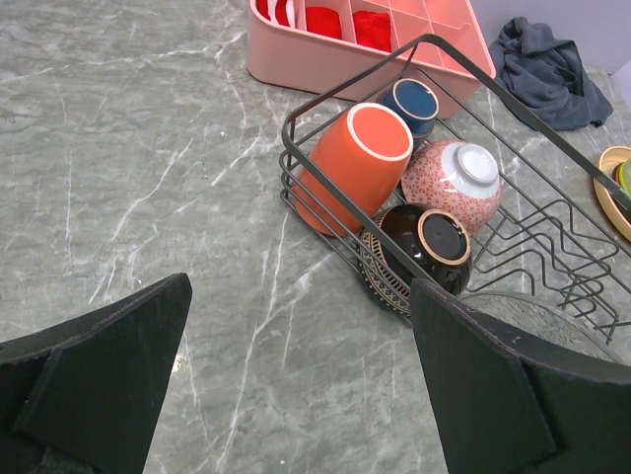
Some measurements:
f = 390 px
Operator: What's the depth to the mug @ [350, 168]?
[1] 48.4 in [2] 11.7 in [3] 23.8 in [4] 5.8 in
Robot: 2
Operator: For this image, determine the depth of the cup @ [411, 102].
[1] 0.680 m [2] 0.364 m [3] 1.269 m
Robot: 2
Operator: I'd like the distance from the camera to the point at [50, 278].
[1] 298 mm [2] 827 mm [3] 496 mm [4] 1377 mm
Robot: 1
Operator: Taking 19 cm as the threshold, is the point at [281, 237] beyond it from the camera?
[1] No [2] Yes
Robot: 2
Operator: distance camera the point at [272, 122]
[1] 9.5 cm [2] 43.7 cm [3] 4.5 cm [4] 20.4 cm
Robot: 2
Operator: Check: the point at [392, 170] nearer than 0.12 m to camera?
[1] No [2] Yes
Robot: 1
